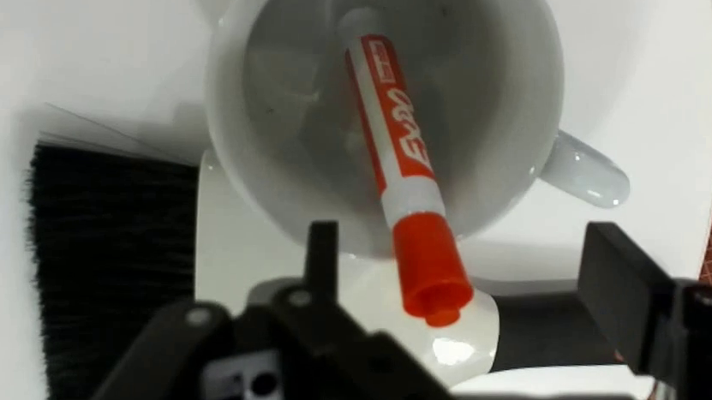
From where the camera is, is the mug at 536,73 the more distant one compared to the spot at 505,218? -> No.
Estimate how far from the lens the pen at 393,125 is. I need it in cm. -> ~19.3 centimetres.
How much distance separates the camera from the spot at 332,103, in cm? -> ~24.4 centimetres.
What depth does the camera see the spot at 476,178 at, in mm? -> ~207 millimetres.
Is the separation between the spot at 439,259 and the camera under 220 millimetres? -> Yes.
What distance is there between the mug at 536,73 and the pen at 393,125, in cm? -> ~4.4 centimetres.
